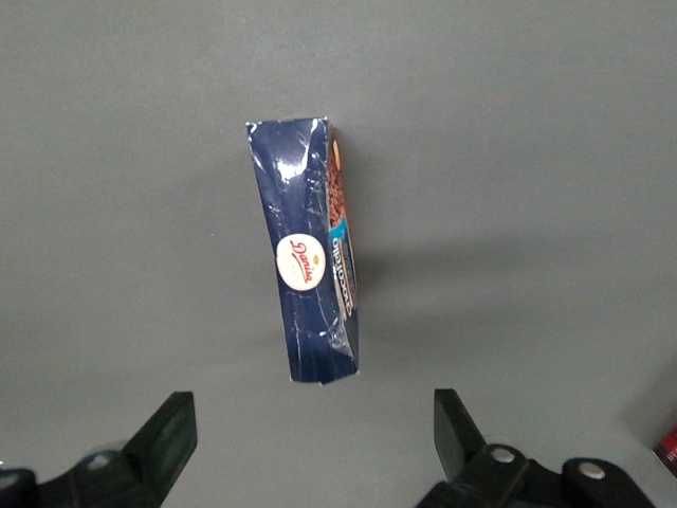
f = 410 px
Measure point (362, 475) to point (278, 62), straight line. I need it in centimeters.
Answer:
37.4
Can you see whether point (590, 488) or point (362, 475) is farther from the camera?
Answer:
point (362, 475)
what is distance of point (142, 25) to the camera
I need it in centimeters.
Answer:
30.6
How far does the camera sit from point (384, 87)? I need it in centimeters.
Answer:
30.7
